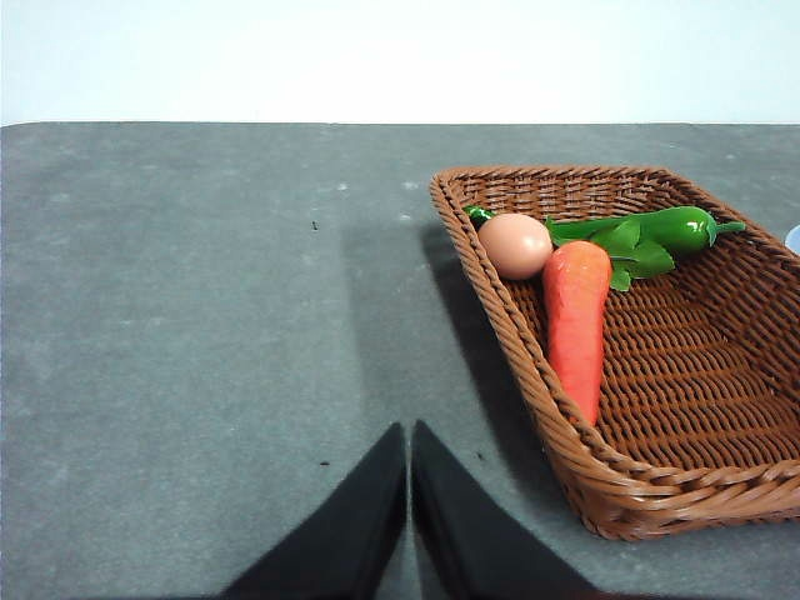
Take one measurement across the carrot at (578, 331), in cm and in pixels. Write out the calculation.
Real size ≈ 2.8 cm
Opposite edges: (547, 329), (601, 334)
Size in the image = sqrt((601 - 547)^2 + (334 - 329)^2) = 54 px
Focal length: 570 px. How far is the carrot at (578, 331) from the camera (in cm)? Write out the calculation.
Depth = focal length * real size / size in the image = 570 * 2.8 / 54 = 29.6 cm
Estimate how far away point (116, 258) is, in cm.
40.2
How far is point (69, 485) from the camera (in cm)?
24.4
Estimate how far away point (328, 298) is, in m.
0.375
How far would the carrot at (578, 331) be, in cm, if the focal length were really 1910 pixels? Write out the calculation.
Depth = focal length * real size / size in the image = 1910 * 2.8 / 54 = 99.0 cm
